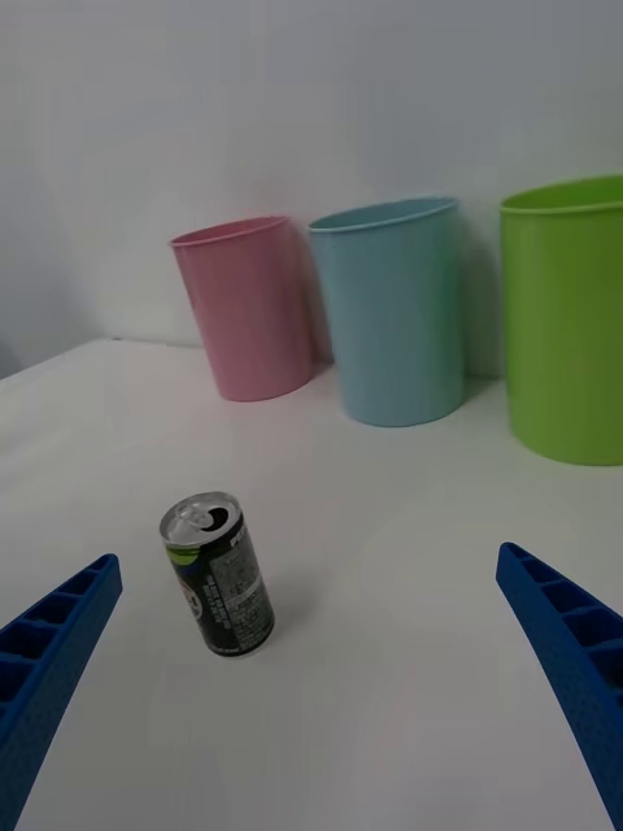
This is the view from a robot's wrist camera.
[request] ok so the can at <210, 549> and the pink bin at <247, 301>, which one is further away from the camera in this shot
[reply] pink bin
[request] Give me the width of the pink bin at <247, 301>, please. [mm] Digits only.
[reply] 147
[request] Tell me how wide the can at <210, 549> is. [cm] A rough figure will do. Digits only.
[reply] 5
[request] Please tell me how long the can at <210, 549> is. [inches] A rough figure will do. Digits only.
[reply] 4
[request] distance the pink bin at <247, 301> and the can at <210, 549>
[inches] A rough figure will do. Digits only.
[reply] 16
